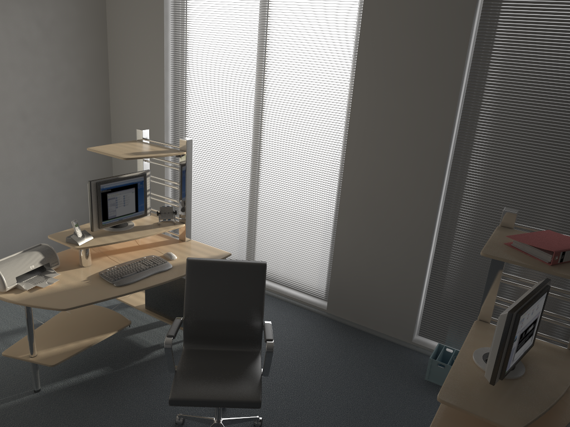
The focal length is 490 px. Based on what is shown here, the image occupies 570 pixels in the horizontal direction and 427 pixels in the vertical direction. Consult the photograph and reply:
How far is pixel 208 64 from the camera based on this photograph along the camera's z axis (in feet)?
15.5

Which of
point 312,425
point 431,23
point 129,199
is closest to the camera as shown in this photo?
point 312,425

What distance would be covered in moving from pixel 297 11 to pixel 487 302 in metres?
2.75

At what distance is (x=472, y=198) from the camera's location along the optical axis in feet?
11.9

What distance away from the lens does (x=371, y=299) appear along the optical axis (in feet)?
13.8

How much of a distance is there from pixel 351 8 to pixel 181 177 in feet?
6.18

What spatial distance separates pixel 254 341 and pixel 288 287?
1787 mm

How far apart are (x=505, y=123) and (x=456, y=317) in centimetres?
155

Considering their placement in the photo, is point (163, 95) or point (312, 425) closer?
point (312, 425)

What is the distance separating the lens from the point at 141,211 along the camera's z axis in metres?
3.83

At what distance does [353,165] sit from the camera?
3991mm

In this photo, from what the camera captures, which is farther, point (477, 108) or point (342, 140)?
point (342, 140)

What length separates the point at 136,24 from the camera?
483 cm

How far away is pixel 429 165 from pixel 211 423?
91.8 inches

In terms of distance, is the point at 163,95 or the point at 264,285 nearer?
the point at 264,285

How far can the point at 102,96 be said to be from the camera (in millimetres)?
5211

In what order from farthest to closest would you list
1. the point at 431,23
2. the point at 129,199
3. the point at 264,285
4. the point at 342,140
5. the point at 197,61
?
the point at 197,61 > the point at 342,140 > the point at 129,199 > the point at 431,23 > the point at 264,285

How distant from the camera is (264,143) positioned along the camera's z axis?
4613 mm

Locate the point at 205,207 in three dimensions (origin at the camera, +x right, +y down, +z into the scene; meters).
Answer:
(-0.81, -0.06, 5.06)

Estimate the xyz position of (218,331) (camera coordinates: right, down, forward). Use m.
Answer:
(-0.40, 0.72, 3.00)

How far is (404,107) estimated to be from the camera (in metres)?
3.65

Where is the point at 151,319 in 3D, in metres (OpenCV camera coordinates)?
(-1.14, 0.90, 4.21)

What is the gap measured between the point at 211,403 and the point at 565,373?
178 centimetres
